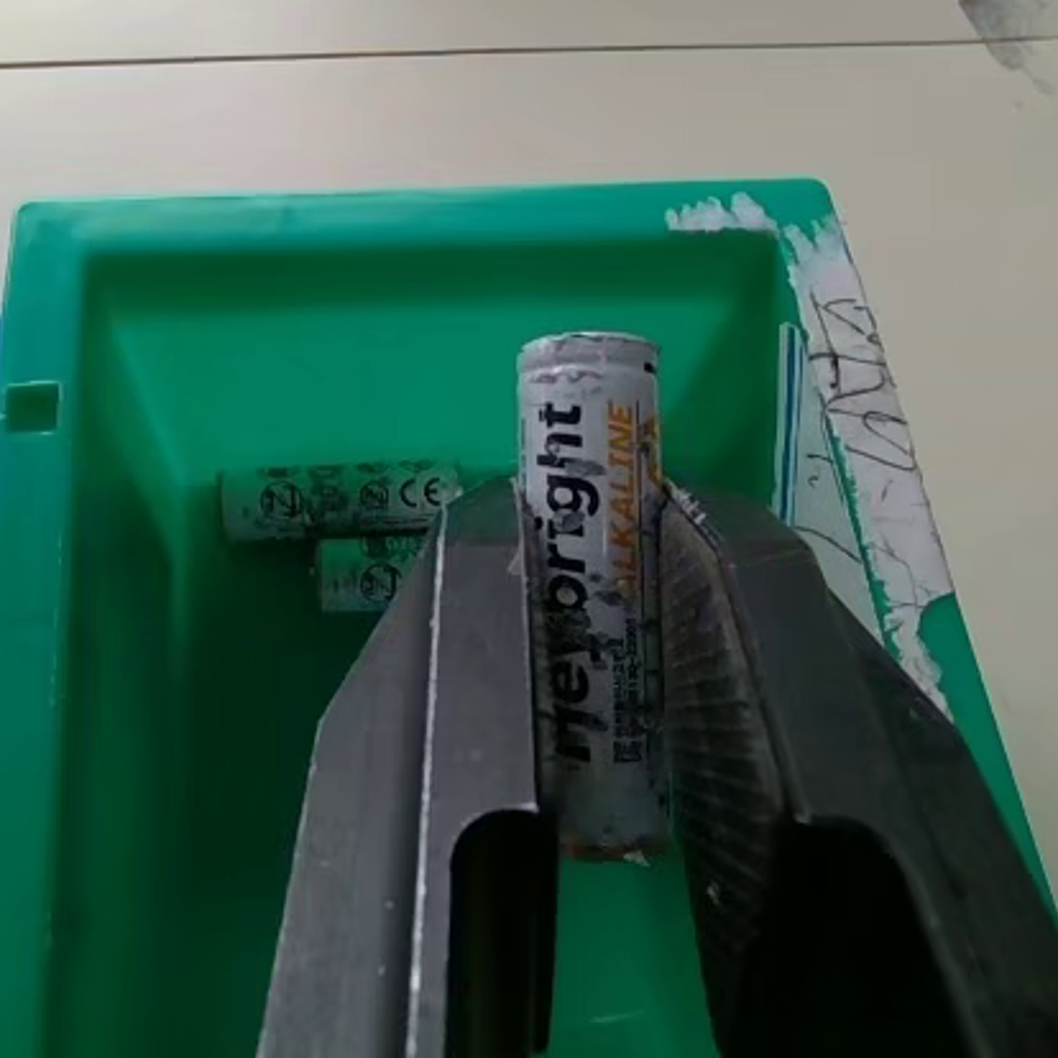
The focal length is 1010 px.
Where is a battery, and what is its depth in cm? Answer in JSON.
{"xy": [594, 599], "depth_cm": 8.6}
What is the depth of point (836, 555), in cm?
12.6
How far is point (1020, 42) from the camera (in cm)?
29.7
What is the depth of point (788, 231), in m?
0.145
